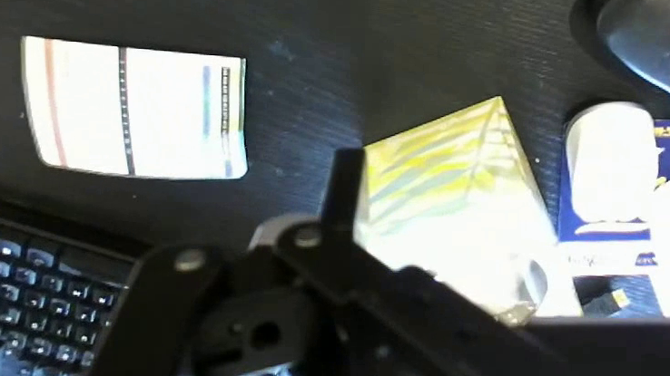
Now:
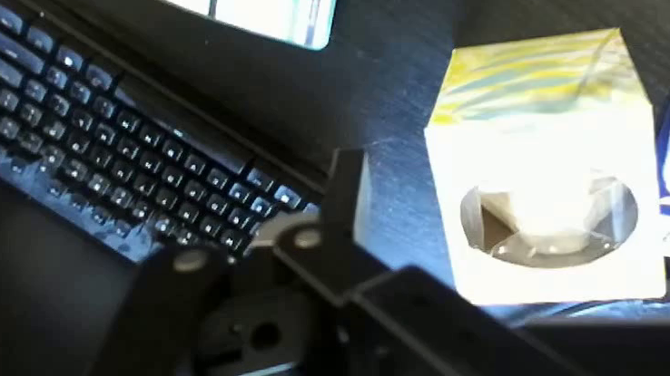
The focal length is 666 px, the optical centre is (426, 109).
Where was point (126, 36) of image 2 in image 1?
[56, 209]
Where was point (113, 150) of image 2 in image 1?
[72, 319]
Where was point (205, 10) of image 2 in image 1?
[125, 170]
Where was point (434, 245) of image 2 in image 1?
hidden
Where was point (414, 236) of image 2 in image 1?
hidden
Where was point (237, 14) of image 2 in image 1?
[156, 167]
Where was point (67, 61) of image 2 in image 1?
[5, 251]
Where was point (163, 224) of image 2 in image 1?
hidden
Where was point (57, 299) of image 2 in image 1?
out of view
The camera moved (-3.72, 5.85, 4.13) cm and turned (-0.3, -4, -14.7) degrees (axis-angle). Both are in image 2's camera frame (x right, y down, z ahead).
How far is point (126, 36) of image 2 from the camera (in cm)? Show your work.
In image 1: (56, 209)
Lens distortion: small
Without the rotation = (56, 209) rotated by (0.3, 4, 14.7) degrees = (102, 114)
Disparity in y = 114 - 36 = 78 px
Pixels from centre = 114 - 109 = 5 px
Depth = (focal length × move down - pixels from centre × move ahead) / disparity = (666 × 5.85 - 5 × 4.13) / 78 = (3896.1 - 20.65) / 78 = 3875.45 / 78 = 49.7 cm
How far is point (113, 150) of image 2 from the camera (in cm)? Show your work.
In image 1: (72, 319)
Lens distortion: small
Without the rotation = (72, 319) rotated by (0.3, 4, 14.7) degrees = (90, 221)
Disparity in y = 221 - 150 = 71 px
Pixels from centre = 221 - 109 = 112 px
Depth = (focal length × move down - pixels from centre × move ahead) / disparity = (666 × 5.85 - 112 × 4.13) / 71 = (3896.1 - 462.56) / 71 = 3433.54 / 71 = 48.4 cm
